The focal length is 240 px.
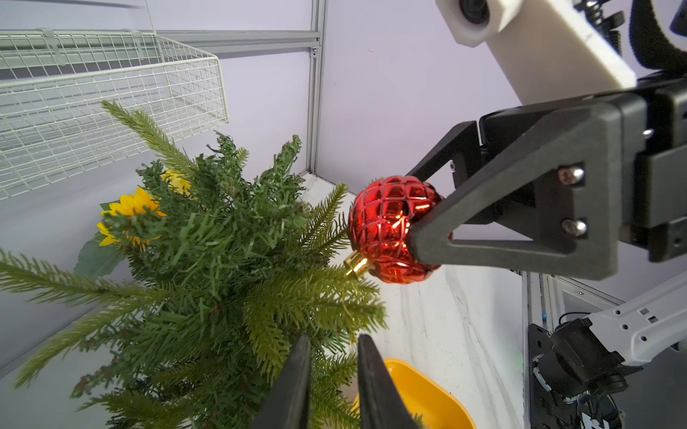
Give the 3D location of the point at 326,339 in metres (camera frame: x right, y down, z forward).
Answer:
(-0.010, 0.098, 0.198)

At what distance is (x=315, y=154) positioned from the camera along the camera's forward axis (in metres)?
0.90

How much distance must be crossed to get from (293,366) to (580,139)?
0.421 feet

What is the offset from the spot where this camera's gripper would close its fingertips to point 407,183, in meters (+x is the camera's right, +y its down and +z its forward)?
(0.036, -0.064, 0.032)

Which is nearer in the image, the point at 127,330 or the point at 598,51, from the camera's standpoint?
the point at 598,51

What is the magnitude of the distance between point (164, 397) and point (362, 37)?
2.499ft

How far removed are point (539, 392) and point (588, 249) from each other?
50.2cm

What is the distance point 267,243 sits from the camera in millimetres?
146

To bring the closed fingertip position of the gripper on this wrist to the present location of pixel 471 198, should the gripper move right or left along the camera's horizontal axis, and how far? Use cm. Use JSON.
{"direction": "right", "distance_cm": 5.9}

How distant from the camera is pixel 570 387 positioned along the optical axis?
0.40 metres

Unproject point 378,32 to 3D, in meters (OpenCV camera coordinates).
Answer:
(0.101, -0.431, 0.617)

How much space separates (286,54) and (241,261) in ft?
2.06

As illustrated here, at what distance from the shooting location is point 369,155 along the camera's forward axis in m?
0.78

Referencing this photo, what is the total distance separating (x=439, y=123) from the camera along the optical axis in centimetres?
63.0

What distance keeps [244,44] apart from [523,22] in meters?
0.54

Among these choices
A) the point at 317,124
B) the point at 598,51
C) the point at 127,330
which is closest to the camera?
the point at 598,51

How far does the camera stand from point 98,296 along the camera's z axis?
170 millimetres

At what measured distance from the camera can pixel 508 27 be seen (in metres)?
0.13

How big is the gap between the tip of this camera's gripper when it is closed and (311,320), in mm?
47

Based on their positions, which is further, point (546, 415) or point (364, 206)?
point (546, 415)

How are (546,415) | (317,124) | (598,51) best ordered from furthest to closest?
(317,124) > (546,415) > (598,51)

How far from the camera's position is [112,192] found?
418 millimetres

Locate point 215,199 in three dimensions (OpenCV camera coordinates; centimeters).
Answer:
(-8.4, -0.8, 16.5)

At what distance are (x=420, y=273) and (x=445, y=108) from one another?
1.962 feet

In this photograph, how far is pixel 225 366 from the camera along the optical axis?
0.664 ft

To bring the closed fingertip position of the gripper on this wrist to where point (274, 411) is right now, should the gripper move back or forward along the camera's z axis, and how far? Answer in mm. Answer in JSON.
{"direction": "back", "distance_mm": 38}

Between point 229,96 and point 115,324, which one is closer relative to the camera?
point 115,324
